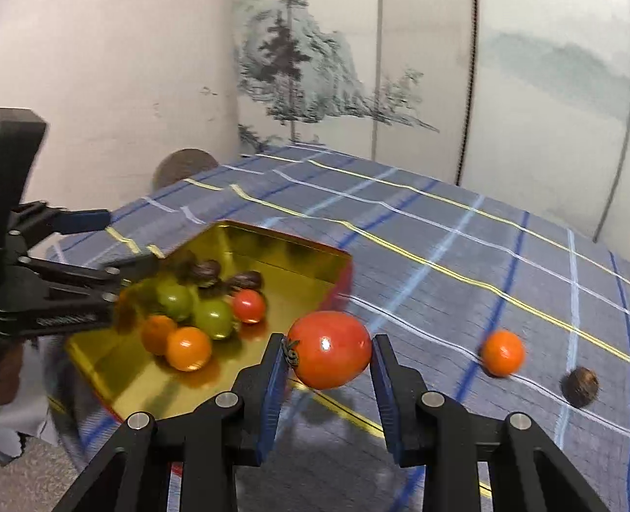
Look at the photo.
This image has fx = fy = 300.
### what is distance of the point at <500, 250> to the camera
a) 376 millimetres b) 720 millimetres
a)

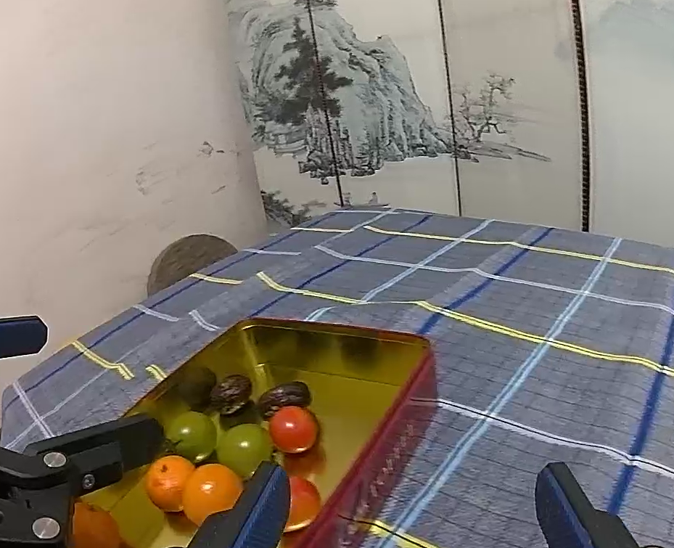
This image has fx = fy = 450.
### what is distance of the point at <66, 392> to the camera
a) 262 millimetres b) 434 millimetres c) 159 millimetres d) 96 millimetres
b)

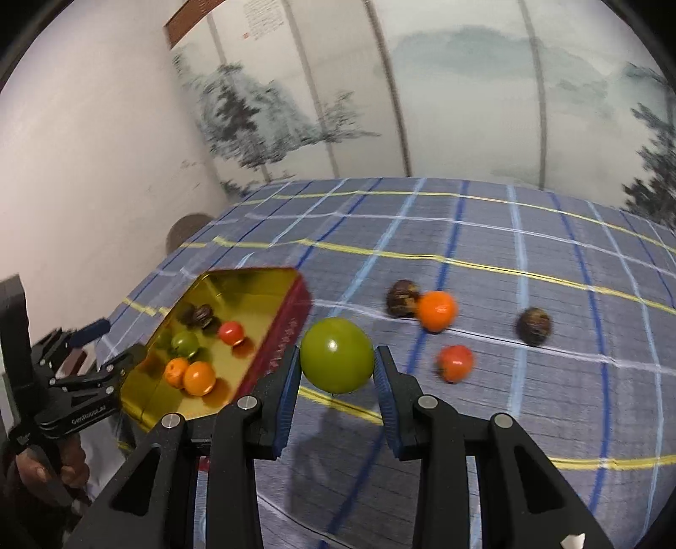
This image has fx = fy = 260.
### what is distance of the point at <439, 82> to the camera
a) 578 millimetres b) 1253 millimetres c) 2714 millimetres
a)

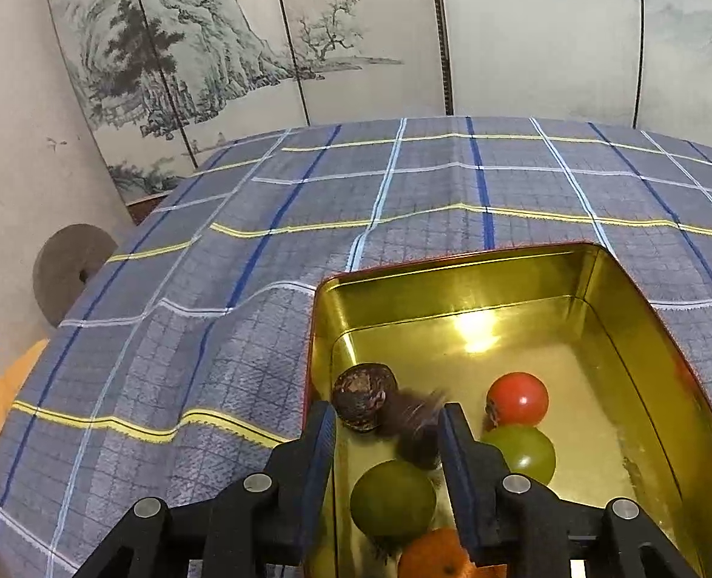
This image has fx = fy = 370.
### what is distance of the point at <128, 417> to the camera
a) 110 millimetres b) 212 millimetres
b)

